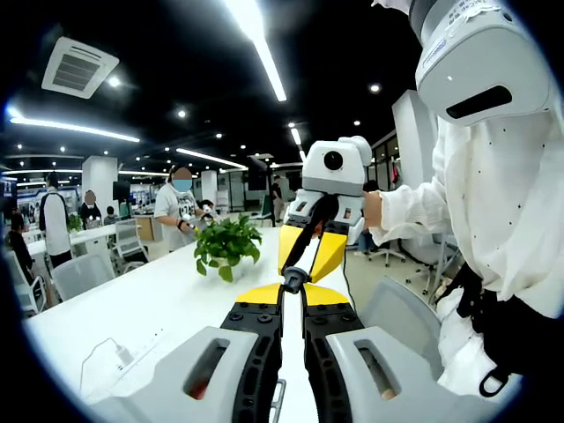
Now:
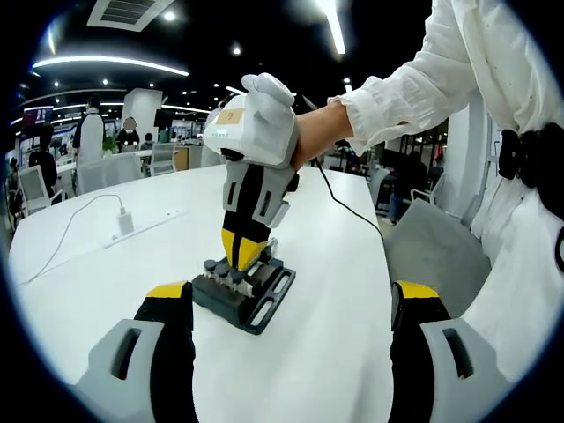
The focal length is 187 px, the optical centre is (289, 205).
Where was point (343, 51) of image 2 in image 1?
[283, 98]
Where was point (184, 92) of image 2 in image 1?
[138, 158]
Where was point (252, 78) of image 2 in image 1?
moved
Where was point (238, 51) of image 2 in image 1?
[183, 114]
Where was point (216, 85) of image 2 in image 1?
[167, 148]
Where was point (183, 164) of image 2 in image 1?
[148, 236]
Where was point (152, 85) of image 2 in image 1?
[106, 152]
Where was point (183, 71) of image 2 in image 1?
[134, 138]
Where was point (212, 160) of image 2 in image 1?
[176, 241]
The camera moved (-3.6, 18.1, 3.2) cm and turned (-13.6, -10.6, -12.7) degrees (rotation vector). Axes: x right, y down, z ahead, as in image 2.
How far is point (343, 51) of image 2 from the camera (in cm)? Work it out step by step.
Match in image 1: (283, 98)
Lens distortion: too large to triangulate
Depth ≈ 212.9 cm
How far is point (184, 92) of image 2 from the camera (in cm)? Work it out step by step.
Match in image 1: (138, 158)
Lens distortion: too large to triangulate
Depth ≈ 463.3 cm
